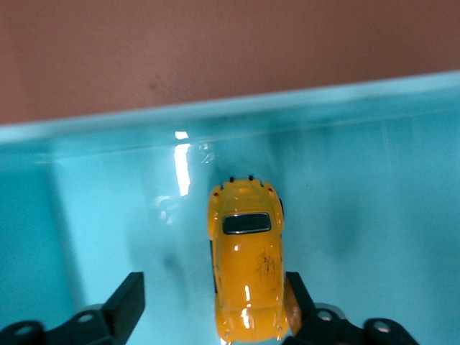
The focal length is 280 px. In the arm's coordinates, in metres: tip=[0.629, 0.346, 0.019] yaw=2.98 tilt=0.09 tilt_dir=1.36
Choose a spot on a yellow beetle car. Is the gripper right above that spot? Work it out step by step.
Yellow beetle car: pixel (248, 267)
Spot straight below the gripper: (214, 280)
Error right in the picture ≈ 0.019 m
Error up in the picture ≈ 0.021 m
Picture right, in the arm's axes = (cos(yaw), sin(yaw)) = (cos(2.98), sin(2.98)) = (-0.987, 0.161)
Picture up, in the arm's axes = (-sin(yaw), cos(yaw)) = (-0.161, -0.987)
Move = error right · picture right + error up · picture up = 0.019 · (-0.987, 0.161) + 0.021 · (-0.161, -0.987) = (-0.022, -0.018) m
New position = tip + move = (0.629, 0.346) + (-0.022, -0.018) = (0.607, 0.328) m
Length of the move = √((-0.022)² + (-0.018)²) = 0.028 m
Lined up (within 0.02 m)? 0.028 ≥ 0.02, so no
